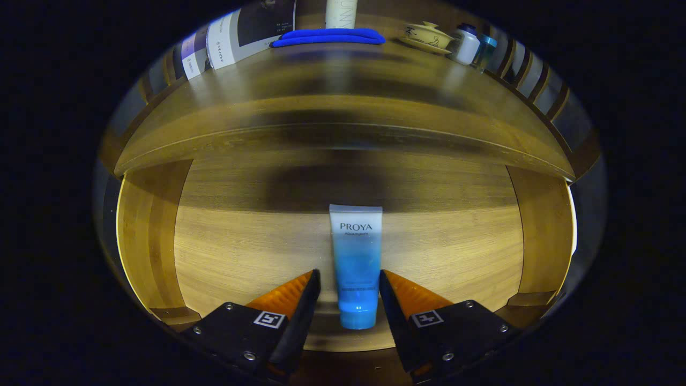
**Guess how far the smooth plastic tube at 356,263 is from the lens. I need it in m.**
~0.140 m

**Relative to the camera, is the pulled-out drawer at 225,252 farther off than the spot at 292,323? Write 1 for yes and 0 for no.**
1

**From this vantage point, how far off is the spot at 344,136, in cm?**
~18.8 cm

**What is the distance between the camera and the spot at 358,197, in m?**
~0.172 m

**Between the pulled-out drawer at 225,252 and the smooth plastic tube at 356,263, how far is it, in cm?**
~14.4 cm

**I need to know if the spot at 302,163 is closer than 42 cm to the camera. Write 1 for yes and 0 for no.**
1

